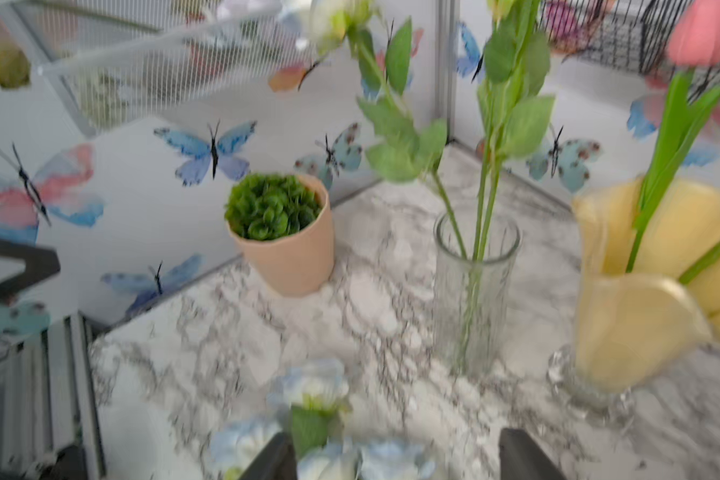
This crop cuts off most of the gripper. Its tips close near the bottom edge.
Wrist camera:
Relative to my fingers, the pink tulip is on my right.
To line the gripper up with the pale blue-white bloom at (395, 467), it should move 0.004 metres right and 0.224 metres down.
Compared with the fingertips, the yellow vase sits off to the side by 0.171 metres right.
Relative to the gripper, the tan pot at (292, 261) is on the left.
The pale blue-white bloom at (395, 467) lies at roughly 0.328 metres from the camera.
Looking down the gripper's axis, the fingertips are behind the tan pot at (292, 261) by 0.340 metres.
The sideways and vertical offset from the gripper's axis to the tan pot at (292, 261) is 0.127 metres left and 0.129 metres down.
